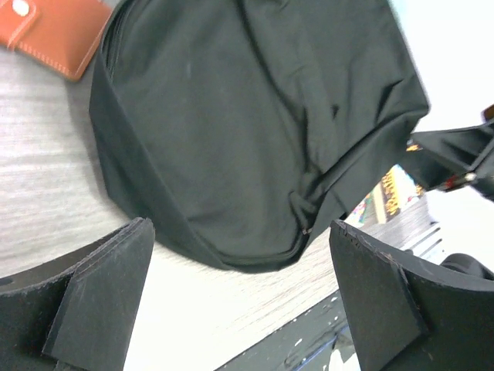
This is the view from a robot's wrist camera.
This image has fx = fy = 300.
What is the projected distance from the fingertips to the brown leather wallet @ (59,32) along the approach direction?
159 millimetres
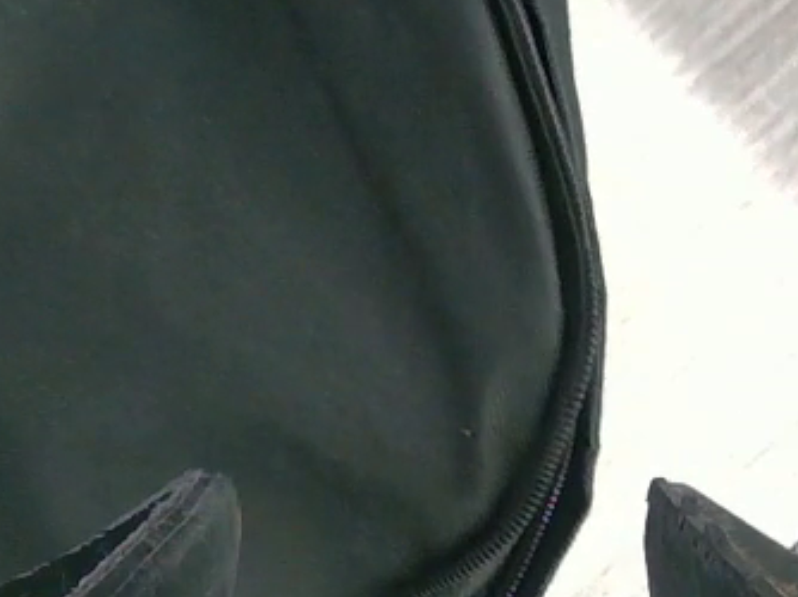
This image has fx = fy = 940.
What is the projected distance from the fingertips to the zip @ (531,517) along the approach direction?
51 millimetres
